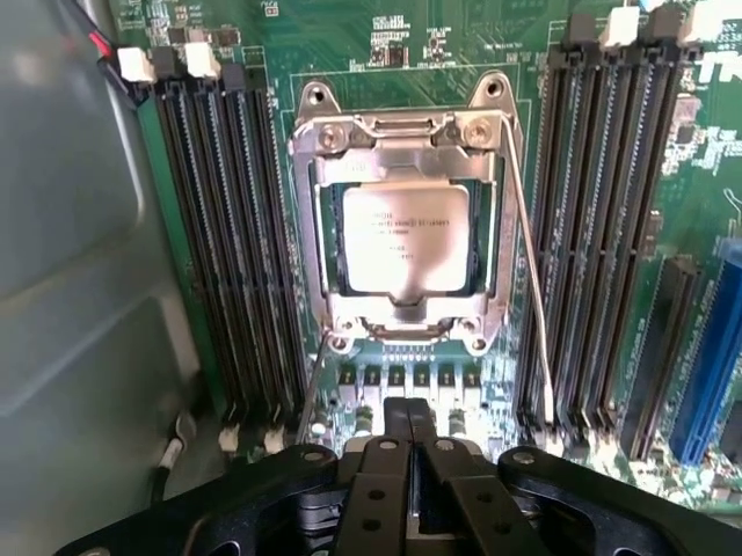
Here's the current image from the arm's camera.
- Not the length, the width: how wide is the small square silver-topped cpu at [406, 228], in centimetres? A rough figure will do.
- approximately 4 centimetres
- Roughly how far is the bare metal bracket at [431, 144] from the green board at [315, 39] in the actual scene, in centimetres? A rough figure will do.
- approximately 5 centimetres
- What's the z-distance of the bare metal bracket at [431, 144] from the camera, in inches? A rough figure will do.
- approximately 6 inches
